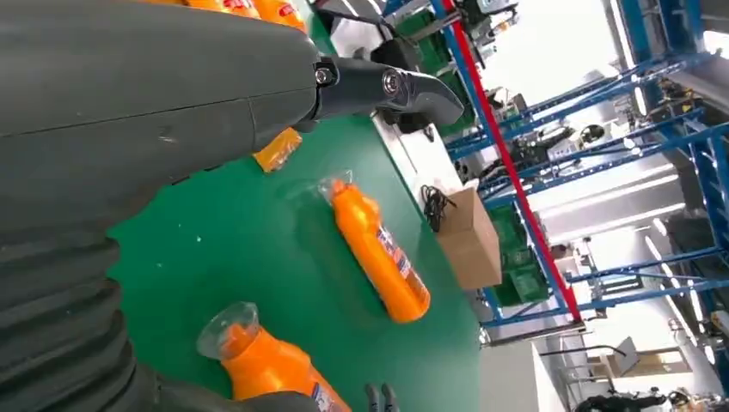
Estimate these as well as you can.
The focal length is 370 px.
is point <199, 330> closer than 47 cm to the camera Answer: yes
If you measured straight from point <224, 353> to point <199, 330> with a ruler, what would you get? Answer: 4.8 cm
What's the z-distance of point <240, 358> from the camera? Answer: 32.7 cm
What is the distance between the camera and point <246, 365>? Answer: 32.9 cm
Say whether point <224, 353> is located less than 20 cm from the camera that shot this. Answer: no
